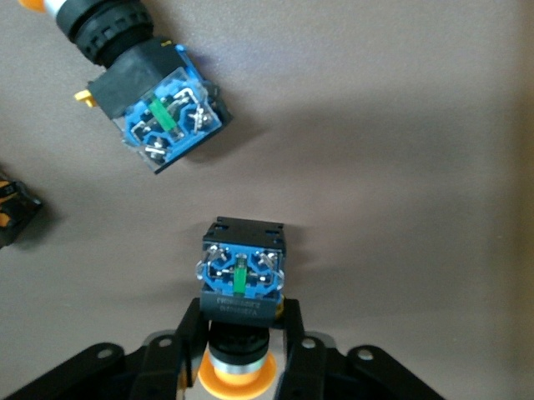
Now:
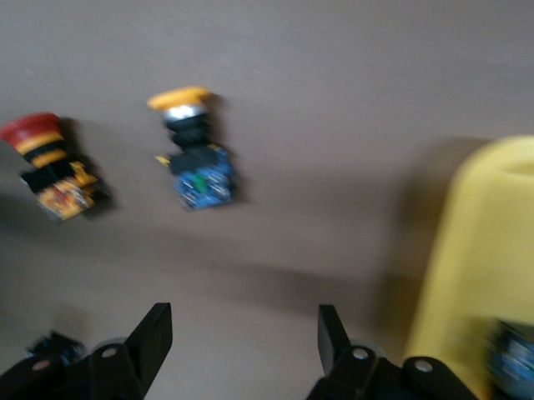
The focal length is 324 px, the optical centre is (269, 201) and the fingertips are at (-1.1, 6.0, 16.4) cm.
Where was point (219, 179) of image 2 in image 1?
[194, 93]
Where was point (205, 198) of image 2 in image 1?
[177, 138]
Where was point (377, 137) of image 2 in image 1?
out of view
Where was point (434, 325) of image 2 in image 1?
out of view
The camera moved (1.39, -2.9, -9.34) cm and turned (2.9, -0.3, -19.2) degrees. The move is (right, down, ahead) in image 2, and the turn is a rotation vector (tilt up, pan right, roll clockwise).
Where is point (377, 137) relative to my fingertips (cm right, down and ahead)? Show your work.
In image 1: out of view, so can't triangulate
Depth ≈ 21.5 cm
Right of the camera = (x - centre x) * depth / focal length = (377 - 269) * 21.5 / 324 = 7.2 cm
Down from the camera = (y - centre y) * depth / focal length = (137 - 201) * 21.5 / 324 = -4.2 cm
Offset = (right, down, depth) - fingertips = (7.2, -4.2, 21.5) - (-1.1, 6.0, 16.4) = (8.3, -10.2, 5.1) cm
Between the fingers? no
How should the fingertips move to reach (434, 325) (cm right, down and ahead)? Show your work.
In image 1: out of view, so can't triangulate
Depth ≈ 20.9 cm
Right of the camera ≈ 10.8 cm
Down from the camera ≈ 8.1 cm
Offset = (right, down, depth) - fingertips = (10.8, 8.1, 20.9) - (-1.1, 6.0, 16.4) = (11.9, 2.1, 4.5) cm
Between the fingers? no
